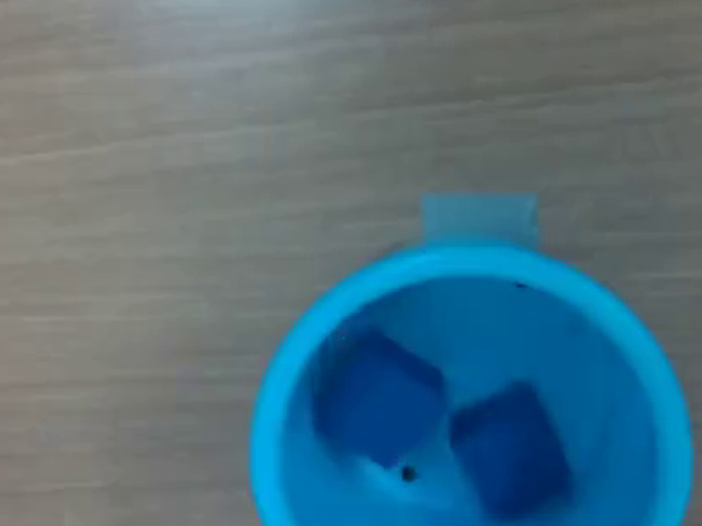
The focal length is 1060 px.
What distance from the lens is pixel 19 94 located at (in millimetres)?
310

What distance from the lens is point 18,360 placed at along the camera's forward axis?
12.80 inches

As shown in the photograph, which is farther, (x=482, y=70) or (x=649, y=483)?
(x=482, y=70)

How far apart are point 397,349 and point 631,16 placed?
0.372 feet

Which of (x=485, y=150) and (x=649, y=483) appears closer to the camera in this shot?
(x=649, y=483)

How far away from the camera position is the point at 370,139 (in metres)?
0.303

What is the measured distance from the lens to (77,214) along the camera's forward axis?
31.5 centimetres

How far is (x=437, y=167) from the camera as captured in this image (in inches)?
11.92

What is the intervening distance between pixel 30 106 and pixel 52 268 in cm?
4.7

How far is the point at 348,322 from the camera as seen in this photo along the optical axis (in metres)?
0.299

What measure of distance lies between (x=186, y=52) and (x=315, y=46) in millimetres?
37

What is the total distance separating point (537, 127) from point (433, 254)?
0.082 meters

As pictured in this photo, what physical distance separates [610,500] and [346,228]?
10.6cm

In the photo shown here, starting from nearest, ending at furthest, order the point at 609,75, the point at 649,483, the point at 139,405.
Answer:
the point at 649,483 < the point at 609,75 < the point at 139,405

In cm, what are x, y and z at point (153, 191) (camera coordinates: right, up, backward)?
(-5.7, 2.1, -31.2)

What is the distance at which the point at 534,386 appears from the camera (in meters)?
0.304

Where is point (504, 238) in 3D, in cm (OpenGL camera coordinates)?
(4.4, 0.7, -30.5)

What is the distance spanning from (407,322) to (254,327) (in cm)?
4.6

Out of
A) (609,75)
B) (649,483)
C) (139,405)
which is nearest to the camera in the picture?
(649,483)

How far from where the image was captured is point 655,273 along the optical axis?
302mm

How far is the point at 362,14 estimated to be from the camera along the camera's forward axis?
11.70 inches

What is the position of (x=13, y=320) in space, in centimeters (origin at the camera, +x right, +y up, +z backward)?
(-10.0, -1.7, -32.3)
